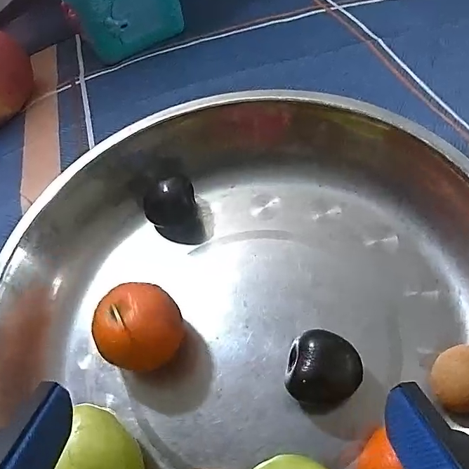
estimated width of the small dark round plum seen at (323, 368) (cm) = 2.8
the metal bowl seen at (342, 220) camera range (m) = 0.196
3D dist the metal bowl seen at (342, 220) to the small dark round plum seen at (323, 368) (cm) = 7.9
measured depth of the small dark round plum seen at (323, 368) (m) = 0.146
